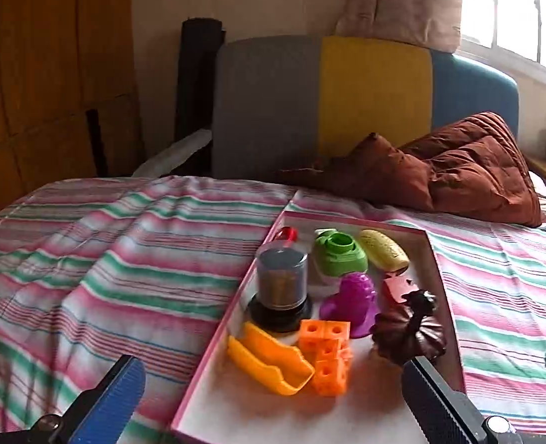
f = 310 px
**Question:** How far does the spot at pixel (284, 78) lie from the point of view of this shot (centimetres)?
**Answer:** 97.3 centimetres

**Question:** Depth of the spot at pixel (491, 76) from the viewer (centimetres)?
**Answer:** 81.2 centimetres

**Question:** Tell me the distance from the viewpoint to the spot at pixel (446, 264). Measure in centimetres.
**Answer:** 33.9 centimetres

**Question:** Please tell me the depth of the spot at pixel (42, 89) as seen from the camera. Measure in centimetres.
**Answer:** 75.6 centimetres

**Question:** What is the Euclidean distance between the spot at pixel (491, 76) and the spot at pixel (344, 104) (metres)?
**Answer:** 0.581 metres

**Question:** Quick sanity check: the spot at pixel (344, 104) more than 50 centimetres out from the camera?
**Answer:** Yep

